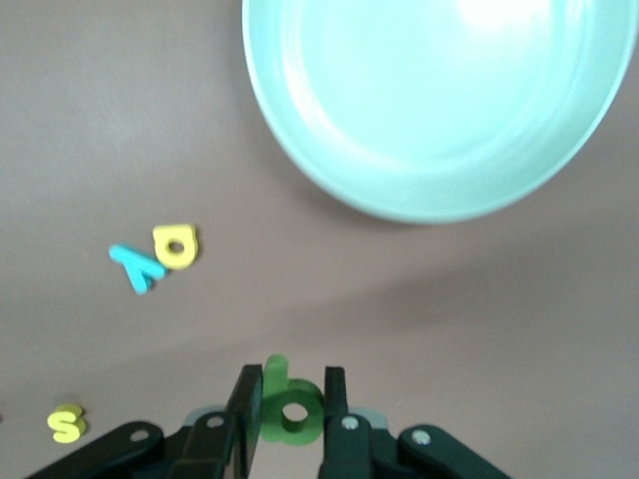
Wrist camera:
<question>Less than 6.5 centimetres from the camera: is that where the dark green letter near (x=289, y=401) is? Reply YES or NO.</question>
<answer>NO.</answer>
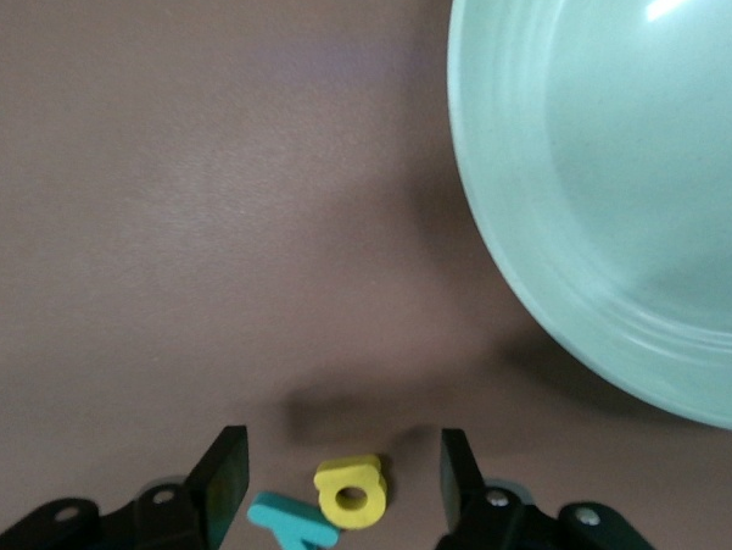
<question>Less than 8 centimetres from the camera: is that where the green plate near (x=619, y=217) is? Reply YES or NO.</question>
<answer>NO.</answer>
